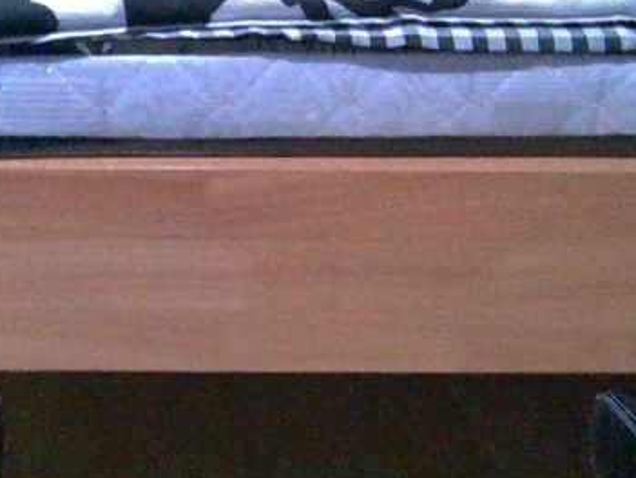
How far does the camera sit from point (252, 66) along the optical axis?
0.45 metres

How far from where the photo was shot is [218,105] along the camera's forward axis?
45.4 centimetres

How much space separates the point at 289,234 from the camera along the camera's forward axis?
463 millimetres

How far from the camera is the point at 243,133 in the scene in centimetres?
46.4

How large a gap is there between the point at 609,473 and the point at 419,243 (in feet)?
1.24

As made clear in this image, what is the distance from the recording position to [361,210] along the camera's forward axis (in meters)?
0.46

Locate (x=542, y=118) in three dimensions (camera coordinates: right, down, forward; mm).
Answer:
(143, -77, 485)

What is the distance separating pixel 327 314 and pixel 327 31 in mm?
184

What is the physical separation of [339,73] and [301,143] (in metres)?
0.05

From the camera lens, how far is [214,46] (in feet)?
1.46

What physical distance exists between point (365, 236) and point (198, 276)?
4.38 inches

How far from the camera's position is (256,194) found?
447 mm

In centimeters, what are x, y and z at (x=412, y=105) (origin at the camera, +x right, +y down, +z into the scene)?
(5.9, -8.5, 47.2)

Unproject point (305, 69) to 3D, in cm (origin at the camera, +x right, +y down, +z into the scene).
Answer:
(-0.9, -10.5, 45.2)

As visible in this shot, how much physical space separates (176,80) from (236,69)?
3.8 centimetres

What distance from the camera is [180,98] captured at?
17.64 inches

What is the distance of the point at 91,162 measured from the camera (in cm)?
43.6

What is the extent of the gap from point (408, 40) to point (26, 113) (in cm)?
24.1
